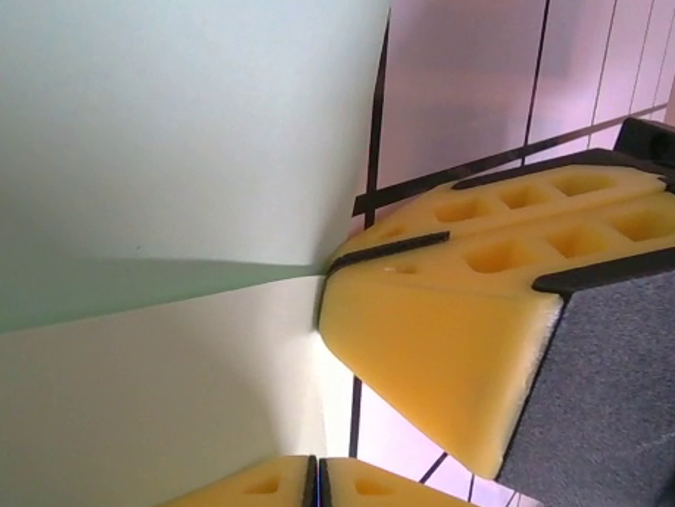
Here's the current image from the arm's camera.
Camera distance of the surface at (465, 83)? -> 5.7 inches
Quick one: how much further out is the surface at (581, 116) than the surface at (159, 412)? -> 6.9 inches
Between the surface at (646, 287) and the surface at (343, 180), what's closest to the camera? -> the surface at (646, 287)
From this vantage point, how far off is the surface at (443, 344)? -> 3.6 inches
